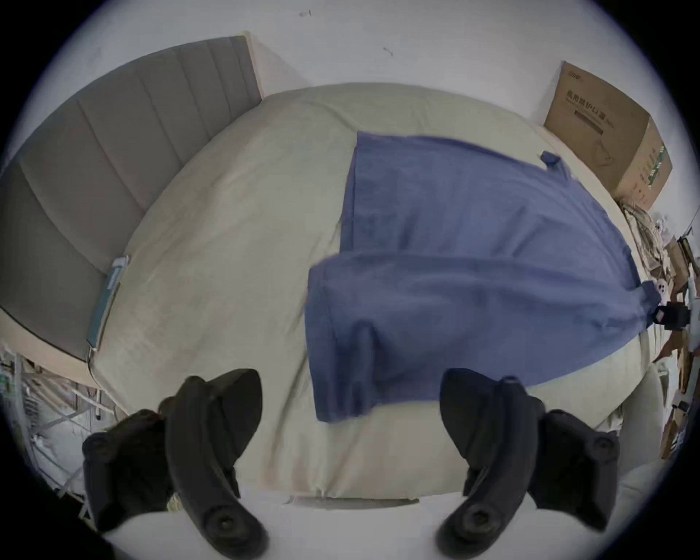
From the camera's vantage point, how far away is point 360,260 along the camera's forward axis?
6.98 inches

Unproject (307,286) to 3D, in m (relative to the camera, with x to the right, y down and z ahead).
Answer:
(-0.036, 0.005, 0.173)

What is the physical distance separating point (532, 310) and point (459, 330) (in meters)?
0.096

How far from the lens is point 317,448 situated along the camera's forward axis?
11.5 centimetres

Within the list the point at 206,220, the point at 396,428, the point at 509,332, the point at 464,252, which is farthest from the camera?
the point at 206,220

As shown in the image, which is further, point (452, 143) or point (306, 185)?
point (452, 143)

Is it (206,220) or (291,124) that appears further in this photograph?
(291,124)

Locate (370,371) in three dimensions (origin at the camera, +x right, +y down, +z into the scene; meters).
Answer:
(0.014, 0.064, 0.137)

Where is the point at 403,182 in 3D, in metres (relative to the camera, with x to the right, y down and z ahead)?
(0.065, -0.121, 0.231)

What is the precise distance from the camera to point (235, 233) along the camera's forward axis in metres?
0.211

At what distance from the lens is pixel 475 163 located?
0.858ft

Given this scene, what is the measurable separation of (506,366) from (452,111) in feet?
2.137

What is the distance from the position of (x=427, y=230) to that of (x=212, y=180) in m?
0.350

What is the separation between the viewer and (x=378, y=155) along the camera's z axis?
266 mm

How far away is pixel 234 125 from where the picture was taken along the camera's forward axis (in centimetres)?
45.4

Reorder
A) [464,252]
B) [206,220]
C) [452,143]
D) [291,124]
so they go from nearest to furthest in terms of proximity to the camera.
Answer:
[464,252]
[206,220]
[452,143]
[291,124]

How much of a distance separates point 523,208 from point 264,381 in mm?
364

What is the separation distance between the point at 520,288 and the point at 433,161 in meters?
0.215

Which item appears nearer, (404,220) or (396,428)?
(396,428)

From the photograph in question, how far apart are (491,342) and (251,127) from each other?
0.648m

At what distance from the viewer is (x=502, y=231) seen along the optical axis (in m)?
0.192

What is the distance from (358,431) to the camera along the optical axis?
4.77 inches

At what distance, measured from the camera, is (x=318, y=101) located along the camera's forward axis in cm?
45.9
